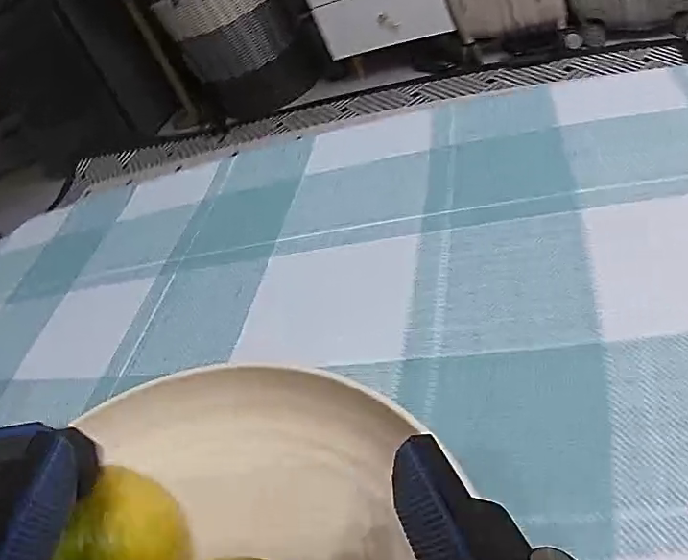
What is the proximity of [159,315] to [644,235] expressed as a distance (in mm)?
252

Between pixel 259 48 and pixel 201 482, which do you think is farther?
pixel 259 48

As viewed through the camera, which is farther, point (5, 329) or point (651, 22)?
point (651, 22)

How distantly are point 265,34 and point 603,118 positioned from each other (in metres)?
1.55

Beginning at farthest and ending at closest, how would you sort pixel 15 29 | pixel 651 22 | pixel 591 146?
pixel 15 29, pixel 651 22, pixel 591 146

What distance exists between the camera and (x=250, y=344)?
0.27 metres

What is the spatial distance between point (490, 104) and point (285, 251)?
6.48 inches

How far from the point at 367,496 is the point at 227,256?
0.19m

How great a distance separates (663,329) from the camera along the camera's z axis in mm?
198

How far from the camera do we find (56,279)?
0.40 meters

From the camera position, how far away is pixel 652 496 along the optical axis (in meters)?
0.16

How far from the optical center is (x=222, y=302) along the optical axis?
0.30 m

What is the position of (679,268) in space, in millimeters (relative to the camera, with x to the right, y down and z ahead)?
(140, -6, 215)

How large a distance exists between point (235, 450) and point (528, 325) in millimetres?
123

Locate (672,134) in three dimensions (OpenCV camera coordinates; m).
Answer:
(0.180, -0.077, 0.276)

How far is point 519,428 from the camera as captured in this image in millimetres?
193

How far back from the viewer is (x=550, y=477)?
0.574ft

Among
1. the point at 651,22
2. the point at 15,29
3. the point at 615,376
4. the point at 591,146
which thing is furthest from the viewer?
the point at 15,29

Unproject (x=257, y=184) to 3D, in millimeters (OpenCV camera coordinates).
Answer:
(-57, -63, 388)

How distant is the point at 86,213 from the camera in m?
0.47

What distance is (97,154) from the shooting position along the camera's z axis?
2088 millimetres

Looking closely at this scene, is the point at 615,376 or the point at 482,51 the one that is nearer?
the point at 615,376

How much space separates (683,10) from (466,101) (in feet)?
4.52
